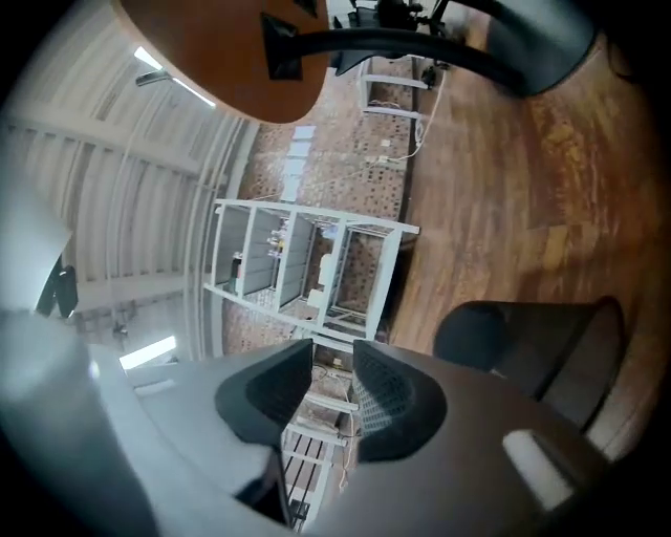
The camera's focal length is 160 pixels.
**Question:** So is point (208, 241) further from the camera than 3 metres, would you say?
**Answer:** no

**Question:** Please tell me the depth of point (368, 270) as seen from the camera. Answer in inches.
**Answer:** 67.0 inches, roughly.

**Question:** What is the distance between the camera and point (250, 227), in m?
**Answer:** The camera is 1.282 metres from point (250, 227).

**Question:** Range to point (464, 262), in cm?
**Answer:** 47.9 centimetres, roughly.

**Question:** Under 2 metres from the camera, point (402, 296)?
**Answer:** yes

